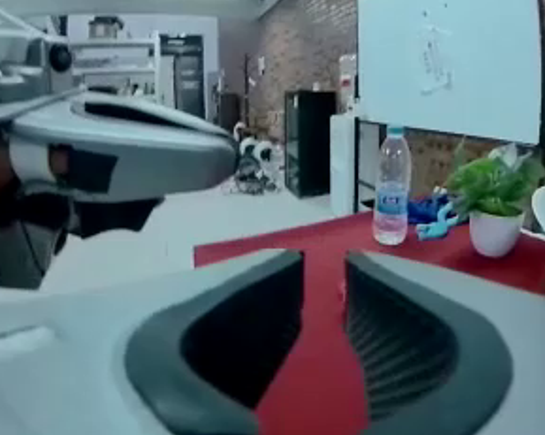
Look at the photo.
Compute the depth of the surface at (x=246, y=170) in camera coordinates. Use metres. Reply in plain English.

It's about 3.28m away.

Tell me the distance from the viewpoint to the surface at (x=285, y=215). Use metres. Reply in plain English.

Depth: 2.60m.

Which lies at the greater depth: the surface at (x=142, y=140) or the surface at (x=374, y=64)? Reply in plain English.

The surface at (x=374, y=64) lies farther out.

Which object, the surface at (x=264, y=93) or the surface at (x=151, y=78), has more distance to the camera? Reply in plain English.

It would be the surface at (x=264, y=93).

